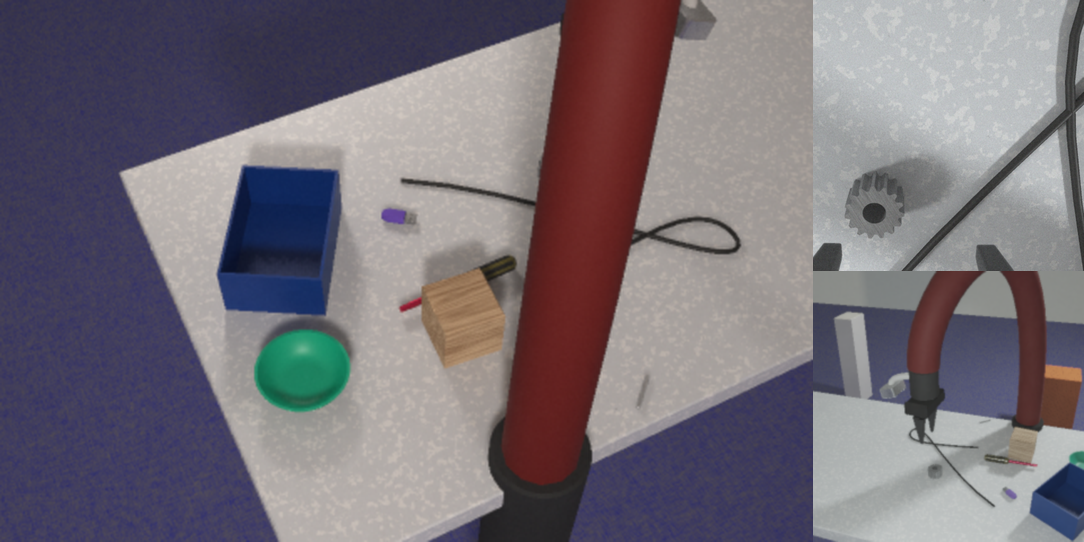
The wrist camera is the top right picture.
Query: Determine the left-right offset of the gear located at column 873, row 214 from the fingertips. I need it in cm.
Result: Maybe 2.1 centimeters to the left.
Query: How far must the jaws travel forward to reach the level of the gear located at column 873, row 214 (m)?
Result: I'd say 0.077 meters.
